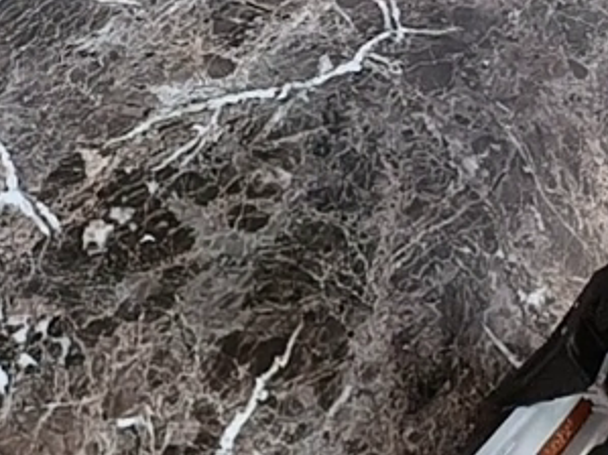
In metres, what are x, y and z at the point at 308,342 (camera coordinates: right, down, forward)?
(0.002, 0.051, 0.309)

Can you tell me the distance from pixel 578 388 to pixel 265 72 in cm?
21.7

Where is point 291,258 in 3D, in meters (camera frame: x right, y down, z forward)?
(-0.006, 0.014, 0.321)

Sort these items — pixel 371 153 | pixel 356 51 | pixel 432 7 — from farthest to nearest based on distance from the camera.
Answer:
pixel 432 7, pixel 356 51, pixel 371 153

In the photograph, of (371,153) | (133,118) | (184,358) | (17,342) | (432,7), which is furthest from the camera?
(432,7)

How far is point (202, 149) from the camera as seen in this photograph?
0.33m

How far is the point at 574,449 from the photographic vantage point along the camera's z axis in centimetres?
30.0

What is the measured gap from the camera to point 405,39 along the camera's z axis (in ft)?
1.30

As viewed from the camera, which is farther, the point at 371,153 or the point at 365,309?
the point at 371,153

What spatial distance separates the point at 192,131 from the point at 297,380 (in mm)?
128

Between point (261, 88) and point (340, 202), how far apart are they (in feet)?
0.23

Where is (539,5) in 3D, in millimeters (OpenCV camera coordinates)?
(167, -153, 453)

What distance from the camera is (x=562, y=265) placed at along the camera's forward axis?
1.219 feet

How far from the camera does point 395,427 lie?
0.31m

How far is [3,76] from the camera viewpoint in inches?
12.16

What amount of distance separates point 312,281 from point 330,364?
39 millimetres

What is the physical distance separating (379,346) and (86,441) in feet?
0.45

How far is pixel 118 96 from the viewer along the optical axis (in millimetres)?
324

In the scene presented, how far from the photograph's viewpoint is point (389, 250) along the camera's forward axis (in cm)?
33.9

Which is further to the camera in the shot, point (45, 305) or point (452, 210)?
point (452, 210)

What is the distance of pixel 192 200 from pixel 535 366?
16.9 centimetres

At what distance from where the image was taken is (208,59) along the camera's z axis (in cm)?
34.8

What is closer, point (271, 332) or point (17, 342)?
point (17, 342)
